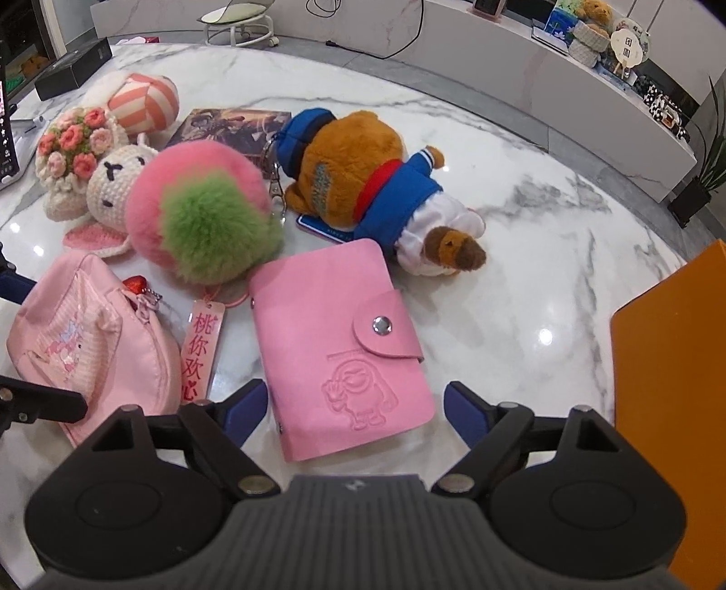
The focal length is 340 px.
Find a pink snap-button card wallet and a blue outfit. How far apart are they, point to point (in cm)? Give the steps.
Pink snap-button card wallet: pixel (340, 345), depth ≈ 16.1 cm
Blue outfit: pixel (399, 203), depth ≈ 16.4 cm
Offset in the image plane ≈ 7.6 cm
Depth offset = 16.4 − 16.1 = 0.3 cm
Straight-line distance = √(offset in the image plane² + depth offset²) = √(7.6² + 0.3²) = 7.6 cm
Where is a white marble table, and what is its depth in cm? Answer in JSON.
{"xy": [536, 282], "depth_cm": 21.6}
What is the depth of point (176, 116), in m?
0.221
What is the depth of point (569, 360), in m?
0.194
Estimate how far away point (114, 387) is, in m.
0.127
